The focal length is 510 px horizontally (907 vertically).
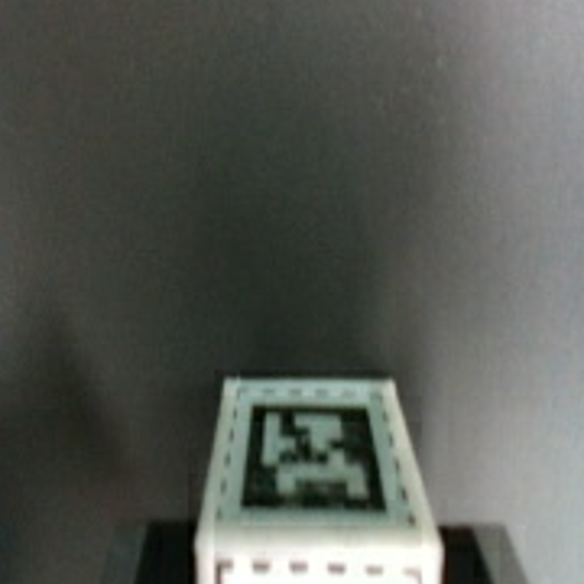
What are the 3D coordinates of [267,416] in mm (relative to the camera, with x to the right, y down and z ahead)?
(-4, 11, 79)

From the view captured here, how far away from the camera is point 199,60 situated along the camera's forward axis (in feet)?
0.277

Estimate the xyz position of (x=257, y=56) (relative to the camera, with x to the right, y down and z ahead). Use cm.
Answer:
(-0.6, -2.2, 8.4)

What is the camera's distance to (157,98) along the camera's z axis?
3.36 inches

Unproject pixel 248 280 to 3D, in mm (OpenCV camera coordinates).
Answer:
(-8, -1, 90)

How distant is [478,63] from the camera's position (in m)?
0.084

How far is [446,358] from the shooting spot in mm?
92

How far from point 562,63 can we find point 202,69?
2.30 inches

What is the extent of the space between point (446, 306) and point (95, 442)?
6.5 cm

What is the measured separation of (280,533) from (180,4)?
51 mm

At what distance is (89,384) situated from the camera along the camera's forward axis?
9.3 cm

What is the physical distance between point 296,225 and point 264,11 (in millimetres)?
21

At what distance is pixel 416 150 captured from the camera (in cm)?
8.7

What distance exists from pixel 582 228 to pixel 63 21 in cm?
8.9

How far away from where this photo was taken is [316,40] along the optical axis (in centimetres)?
8.4

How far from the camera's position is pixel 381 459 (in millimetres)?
72

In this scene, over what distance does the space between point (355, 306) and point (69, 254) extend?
0.167ft

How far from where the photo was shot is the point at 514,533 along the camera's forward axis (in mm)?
97
